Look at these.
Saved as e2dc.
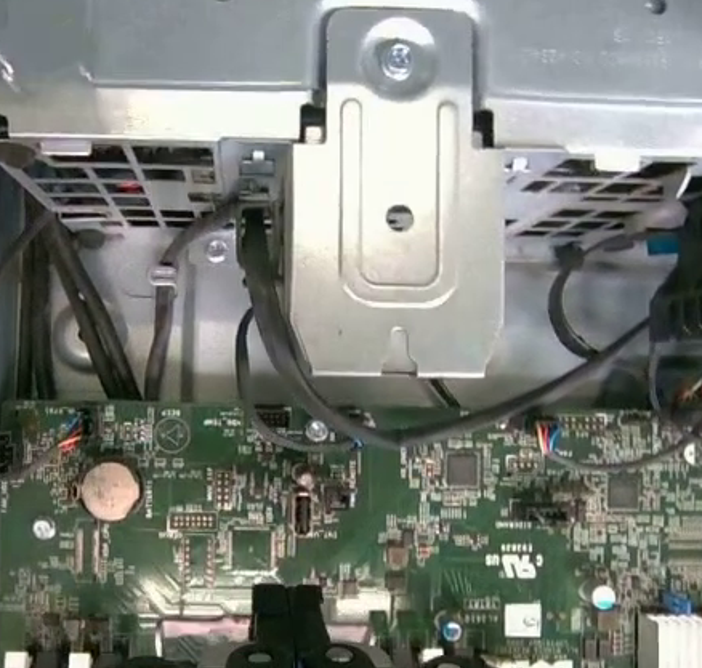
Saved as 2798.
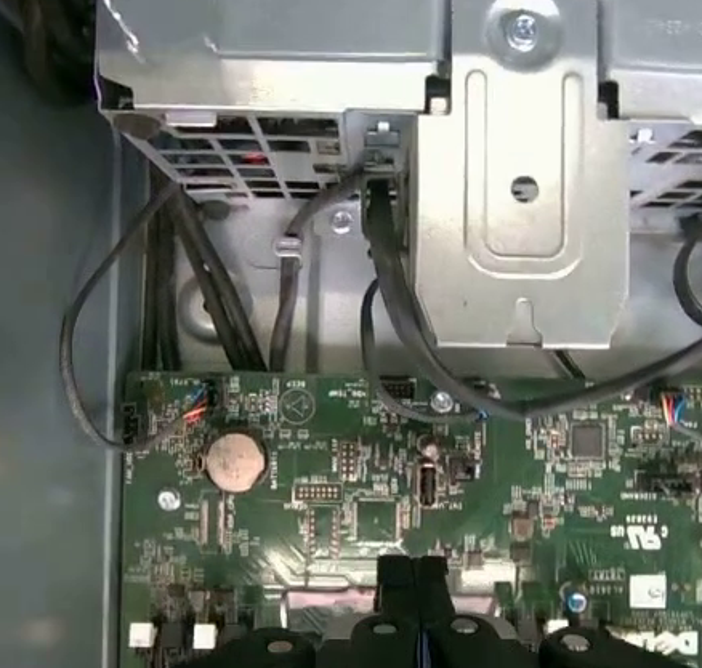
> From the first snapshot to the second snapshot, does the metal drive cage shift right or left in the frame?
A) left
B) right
B
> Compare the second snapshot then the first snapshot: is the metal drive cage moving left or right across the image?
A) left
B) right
A
